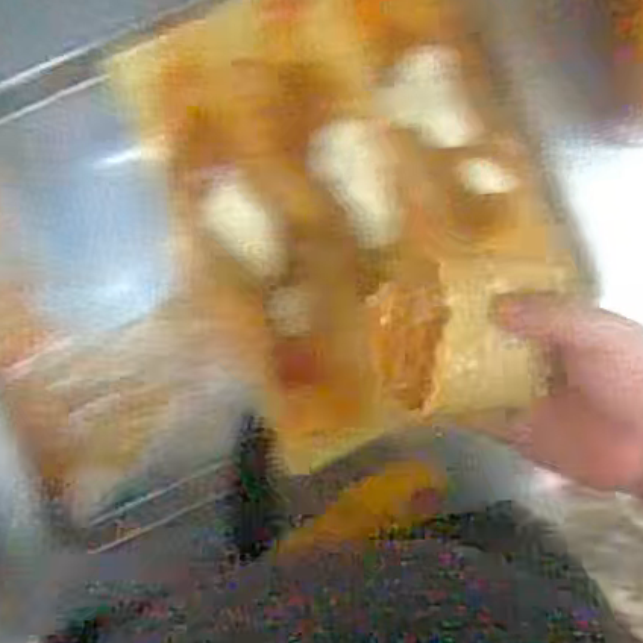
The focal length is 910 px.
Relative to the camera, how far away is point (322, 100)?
0.59 metres

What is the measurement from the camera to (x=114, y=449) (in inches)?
22.77

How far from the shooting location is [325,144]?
0.57 metres

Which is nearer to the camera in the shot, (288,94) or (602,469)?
(602,469)

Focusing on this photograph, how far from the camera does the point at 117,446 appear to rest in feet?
1.90

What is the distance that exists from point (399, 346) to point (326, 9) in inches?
9.78

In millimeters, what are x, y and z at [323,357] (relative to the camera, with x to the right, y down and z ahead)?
(1, 23, 591)

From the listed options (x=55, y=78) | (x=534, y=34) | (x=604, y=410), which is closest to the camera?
(x=604, y=410)

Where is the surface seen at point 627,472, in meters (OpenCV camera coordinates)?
(0.149, 0.073, 0.452)

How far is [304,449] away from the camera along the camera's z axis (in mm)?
581

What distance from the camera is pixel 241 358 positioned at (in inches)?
23.25

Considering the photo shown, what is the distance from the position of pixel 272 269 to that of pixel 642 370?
0.25 meters

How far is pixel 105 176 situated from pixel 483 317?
271 millimetres

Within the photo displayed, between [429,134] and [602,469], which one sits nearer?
[602,469]

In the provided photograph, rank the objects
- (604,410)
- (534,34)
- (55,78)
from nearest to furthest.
(604,410) < (55,78) < (534,34)

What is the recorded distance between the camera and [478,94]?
0.59 m

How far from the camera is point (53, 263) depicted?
1.903 ft

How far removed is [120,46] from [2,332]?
7.80 inches

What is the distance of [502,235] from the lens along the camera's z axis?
0.59 meters

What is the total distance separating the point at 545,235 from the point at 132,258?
27.2cm

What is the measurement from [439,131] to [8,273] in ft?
0.96

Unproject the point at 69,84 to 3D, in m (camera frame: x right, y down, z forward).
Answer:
(-0.162, -0.152, 0.570)

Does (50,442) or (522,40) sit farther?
(522,40)
